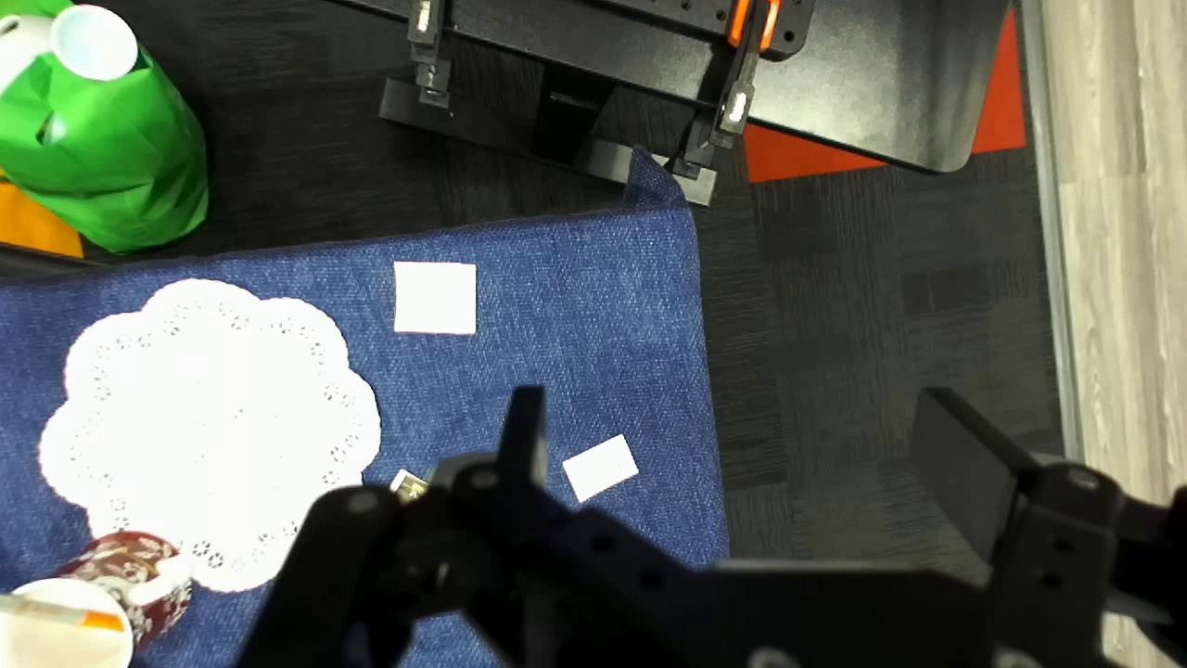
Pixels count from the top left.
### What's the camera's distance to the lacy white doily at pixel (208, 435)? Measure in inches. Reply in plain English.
From where the picture was taken, the lacy white doily at pixel (208, 435) is about 21.2 in away.

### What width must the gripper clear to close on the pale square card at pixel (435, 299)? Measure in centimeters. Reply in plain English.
The width across the pale square card at pixel (435, 299) works out to 6.5 cm.

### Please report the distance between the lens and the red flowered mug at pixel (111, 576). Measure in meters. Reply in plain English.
The range from the camera to the red flowered mug at pixel (111, 576) is 0.478 m.

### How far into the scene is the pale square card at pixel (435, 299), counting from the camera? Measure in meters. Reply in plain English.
The depth of the pale square card at pixel (435, 299) is 0.557 m.

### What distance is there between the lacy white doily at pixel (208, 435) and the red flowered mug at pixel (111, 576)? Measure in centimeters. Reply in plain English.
The distance of the lacy white doily at pixel (208, 435) from the red flowered mug at pixel (111, 576) is about 11.3 cm.

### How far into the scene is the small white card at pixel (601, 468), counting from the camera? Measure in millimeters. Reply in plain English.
The small white card at pixel (601, 468) has a depth from the camera of 588 mm.

